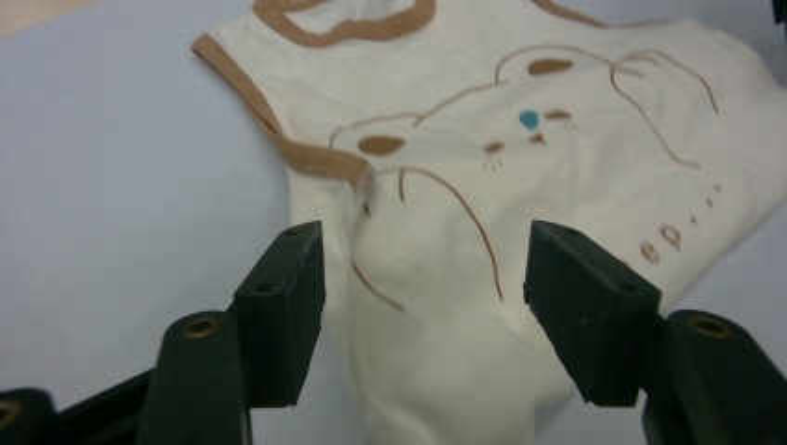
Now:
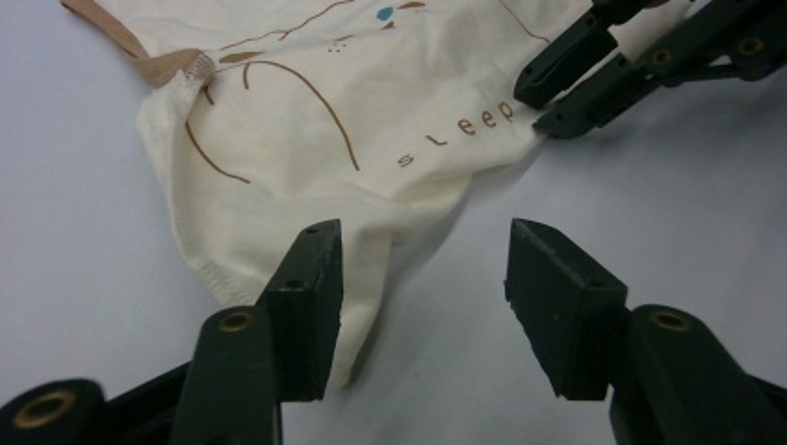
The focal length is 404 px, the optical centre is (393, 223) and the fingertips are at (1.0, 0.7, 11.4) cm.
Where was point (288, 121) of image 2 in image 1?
[441, 242]
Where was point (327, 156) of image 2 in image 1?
[475, 283]
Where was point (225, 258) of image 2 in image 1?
[383, 400]
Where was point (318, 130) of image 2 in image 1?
[468, 254]
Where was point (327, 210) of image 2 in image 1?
[471, 345]
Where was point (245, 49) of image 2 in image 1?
[379, 131]
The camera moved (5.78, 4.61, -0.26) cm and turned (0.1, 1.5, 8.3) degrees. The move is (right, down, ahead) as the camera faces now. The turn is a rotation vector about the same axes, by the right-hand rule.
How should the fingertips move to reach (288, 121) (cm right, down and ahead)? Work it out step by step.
Match in image 1: (441, 242)
Lens distortion: small
Without the rotation = (441, 242) rotated by (-0.1, -1.5, -8.3) degrees = (433, 236)
Disparity in x = 433 - 288 = 145 px
Pixels from centre = 433 - 393 = 40 px
Depth = (focal length · move right - pixels from centre · move ahead) / disparity = (404 · 5.78 - 40 · (-0.26)) / 145 = (2335.12 - (-10.4)) / 145 = 2345.52 / 145 = 16.2 cm
Right of the camera = (x - centre x) · depth / focal length = (288 - 393) · 16.2 / 404 = -4.2 cm
Down from the camera = (y - centre y) · depth / focal length = (121 - 223) · 16.2 / 404 = -4.1 cm
Offset = (right, down, depth) - fingertips = (-4.2, -4.1, 16.2) - (1.0, 0.7, 11.4) = (-5.2, -4.8, 4.8) cm
Between the fingers? no
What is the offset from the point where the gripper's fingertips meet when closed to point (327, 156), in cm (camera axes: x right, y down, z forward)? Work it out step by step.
Match in image 1: (475, 283)
Lens distortion: small
Without the rotation = (475, 283) rotated by (-0.1, -1.5, -8.3) degrees = (472, 272)
Disparity in x = 472 - 327 = 145 px
Pixels from centre = 472 - 393 = 79 px
Depth = (focal length · move right - pixels from centre · move ahead) / disparity = (404 · 5.78 - 79 · (-0.26)) / 145 = (2335.12 - (-20.54)) / 145 = 2355.66 / 145 = 16.2 cm
Right of the camera = (x - centre x) · depth / focal length = (327 - 393) · 16.2 / 404 = -2.6 cm
Down from the camera = (y - centre y) · depth / focal length = (156 - 223) · 16.2 / 404 = -2.7 cm
Offset = (right, down, depth) - fingertips = (-2.6, -2.7, 16.2) - (1.0, 0.7, 11.4) = (-3.6, -3.4, 4.8) cm
Between the fingers? no
